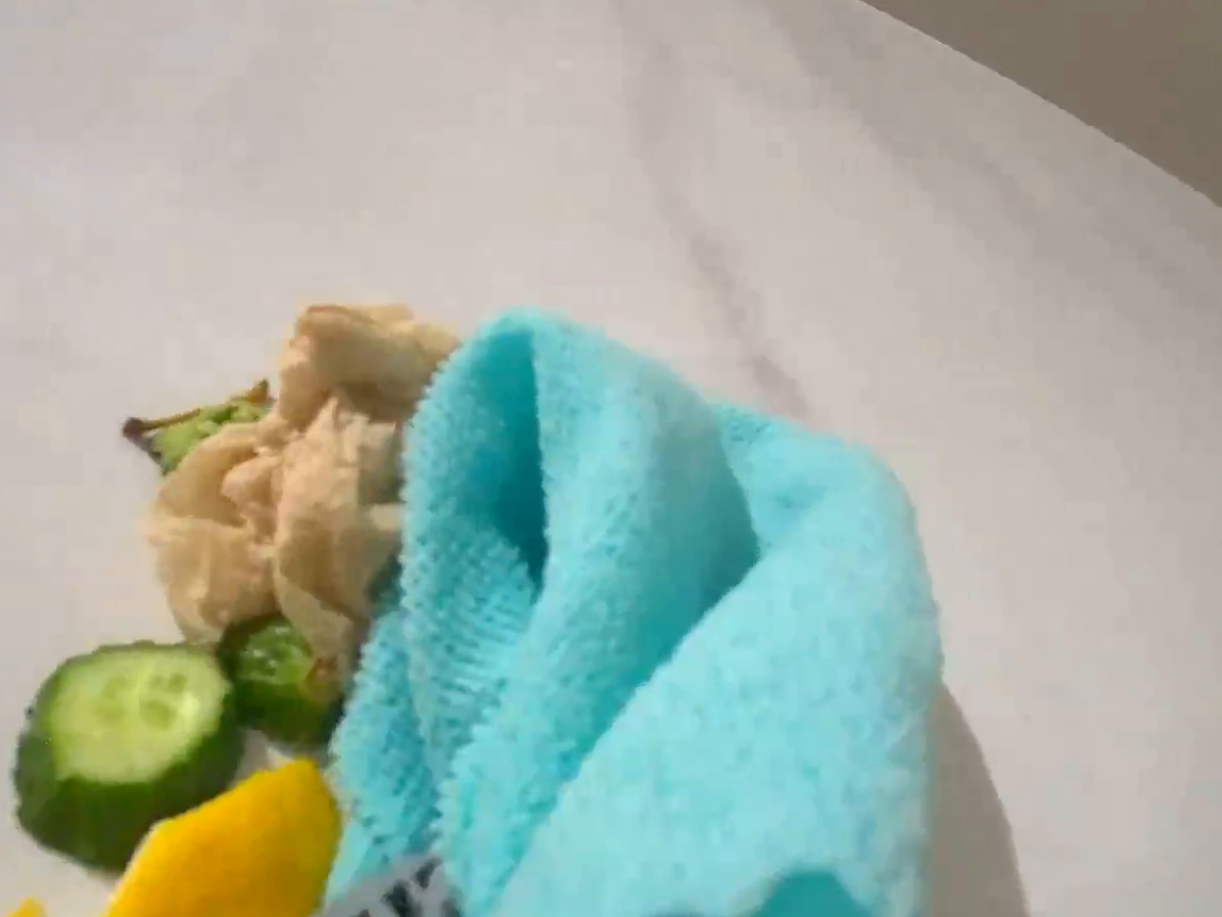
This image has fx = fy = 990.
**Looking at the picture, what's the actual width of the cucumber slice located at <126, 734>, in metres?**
0.031 metres

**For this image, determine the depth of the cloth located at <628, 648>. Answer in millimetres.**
103 millimetres

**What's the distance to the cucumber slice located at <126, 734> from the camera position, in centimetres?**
11.4 centimetres

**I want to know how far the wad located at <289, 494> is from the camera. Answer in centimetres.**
12.8 centimetres

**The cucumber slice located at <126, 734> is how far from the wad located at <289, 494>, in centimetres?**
3.7 centimetres

